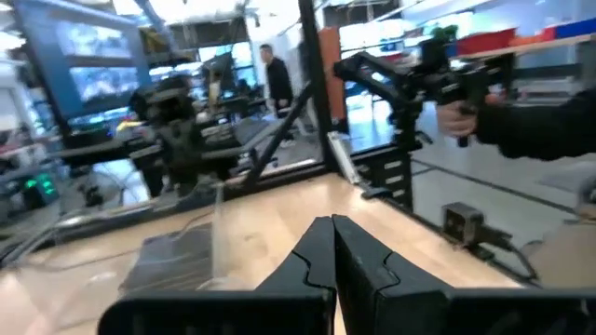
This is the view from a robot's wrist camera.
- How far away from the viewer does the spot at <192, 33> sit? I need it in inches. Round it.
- 168 in from the camera.
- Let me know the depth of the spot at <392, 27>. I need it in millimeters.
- About 4383 mm from the camera.
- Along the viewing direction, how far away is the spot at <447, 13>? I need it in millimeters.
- Close to 4006 mm.
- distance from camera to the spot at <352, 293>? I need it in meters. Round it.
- 0.08 m.
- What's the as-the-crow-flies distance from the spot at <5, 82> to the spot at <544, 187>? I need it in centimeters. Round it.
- Looks like 569 cm.
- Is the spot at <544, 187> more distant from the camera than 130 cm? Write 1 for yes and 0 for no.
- 1
